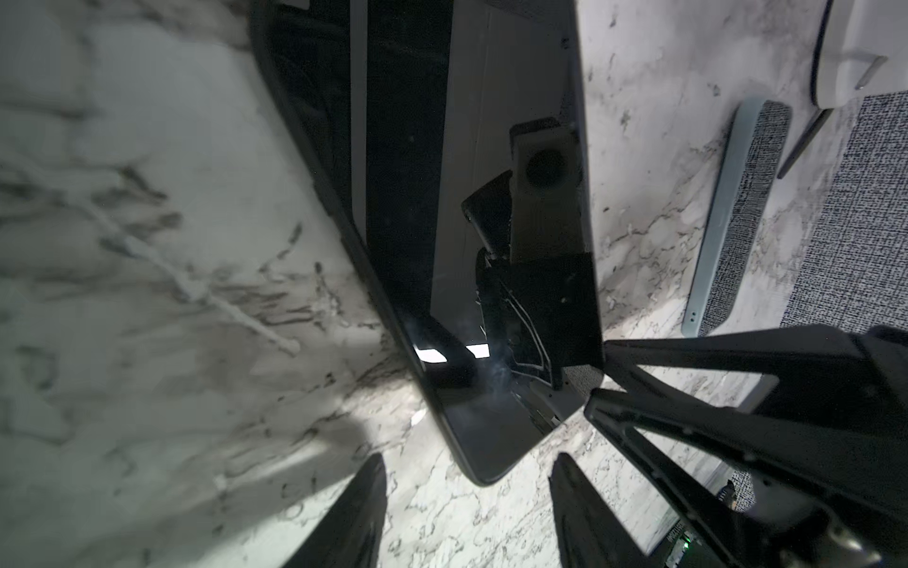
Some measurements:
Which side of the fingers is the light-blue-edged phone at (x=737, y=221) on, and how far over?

0.177 m right

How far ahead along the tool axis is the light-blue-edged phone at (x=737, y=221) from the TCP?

about 0.138 m

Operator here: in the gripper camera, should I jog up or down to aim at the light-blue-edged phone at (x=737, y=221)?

up

